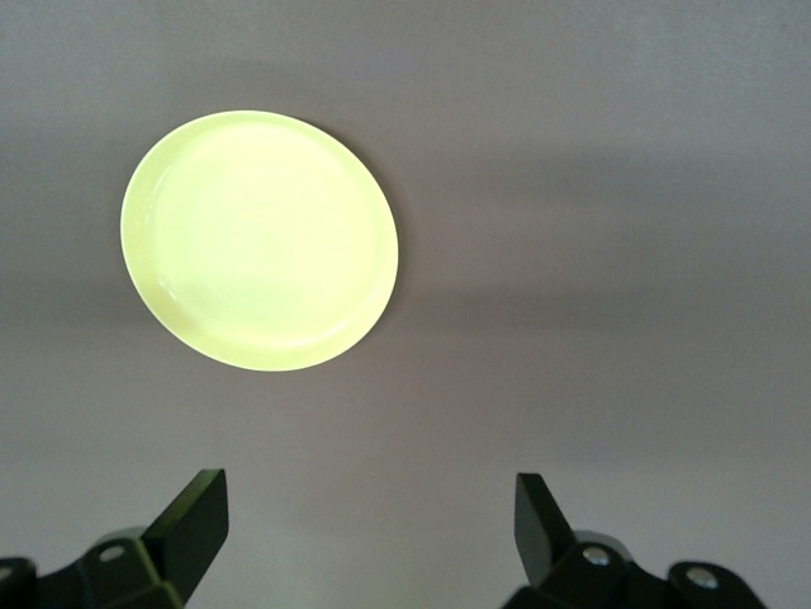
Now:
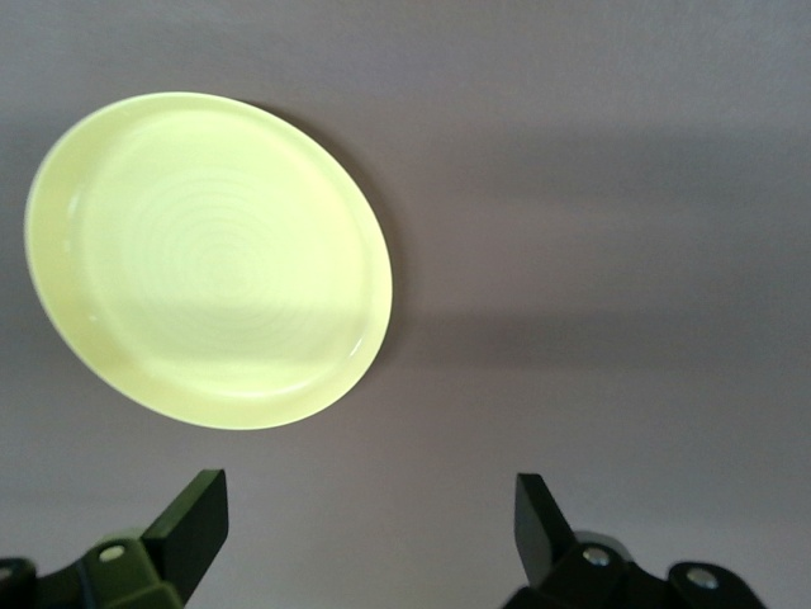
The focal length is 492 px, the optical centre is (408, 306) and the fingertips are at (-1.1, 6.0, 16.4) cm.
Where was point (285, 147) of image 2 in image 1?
[322, 151]
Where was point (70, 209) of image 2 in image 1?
[151, 196]
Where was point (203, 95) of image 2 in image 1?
[261, 112]
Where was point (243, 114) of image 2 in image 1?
[291, 127]
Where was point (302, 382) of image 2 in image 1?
[319, 335]
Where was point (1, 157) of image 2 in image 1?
[100, 157]
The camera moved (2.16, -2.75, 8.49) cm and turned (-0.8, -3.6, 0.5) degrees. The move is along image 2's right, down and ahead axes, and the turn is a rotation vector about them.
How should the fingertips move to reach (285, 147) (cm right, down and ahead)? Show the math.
Match in image 1: (322, 151)
Lens distortion: small
With the camera's turn undone = (322, 151) rotated by (0.8, 3.6, -0.5) degrees = (352, 145)
Shift in x = 352 - 285 = 67 px
Pixels from centre = 352 - 408 = -56 px
Depth = (focal length * move right - pixels from centre * move ahead) / shift = (492 * 2.16 - (-56) * 8.49) / 67 = (1062.72 - (-475.44)) / 67 = 1538.16 / 67 = 23.0 cm
Right of the camera = (x - centre x) * depth / focal length = (285 - 408) * 23.0 / 492 = -5.8 cm
Down from the camera = (y - centre y) * depth / focal length = (147 - 306) * 23.0 / 492 = -7.4 cm
Offset = (right, down, depth) - fingertips = (-5.8, -7.4, 23.0) - (-1.1, 6.0, 16.4) = (-4.7, -13.4, 6.6) cm
Between the fingers? no
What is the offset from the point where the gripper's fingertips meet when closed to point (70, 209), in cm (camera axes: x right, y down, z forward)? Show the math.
Match in image 1: (151, 196)
Lens distortion: small
With the camera's turn undone = (151, 196) rotated by (0.8, 3.6, -0.5) degrees = (187, 194)
Shift in x = 187 - 70 = 117 px
Pixels from centre = 187 - 408 = -221 px
Depth = (focal length * move right - pixels from centre * move ahead) / shift = (492 * 2.16 - (-221) * 8.49) / 117 = (1062.72 - (-1876.29)) / 117 = 2939.01 / 117 = 25.1 cm
Right of the camera: about -17.5 cm
Down from the camera: about -5.0 cm
Offset = (right, down, depth) - fingertips = (-17.5, -5.0, 25.1) - (-1.1, 6.0, 16.4) = (-16.4, -11.0, 8.7) cm
Between the fingers? no
